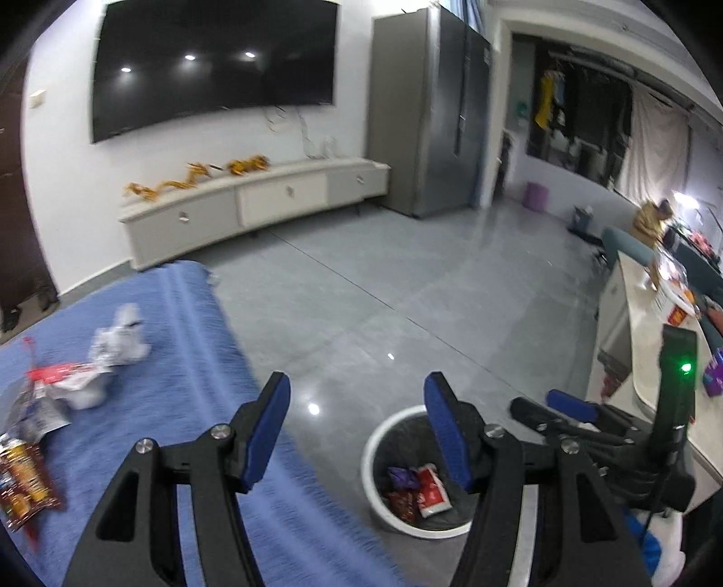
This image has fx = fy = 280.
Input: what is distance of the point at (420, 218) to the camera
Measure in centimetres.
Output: Approximately 208.0 cm
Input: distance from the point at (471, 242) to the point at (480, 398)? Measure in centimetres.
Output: Approximately 129.2 cm
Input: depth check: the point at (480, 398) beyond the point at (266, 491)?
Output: Yes
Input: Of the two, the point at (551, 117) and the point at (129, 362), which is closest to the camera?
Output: The point at (129, 362)
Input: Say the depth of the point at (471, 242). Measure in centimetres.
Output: Approximately 178.5 cm
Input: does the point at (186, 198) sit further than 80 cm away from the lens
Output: Yes
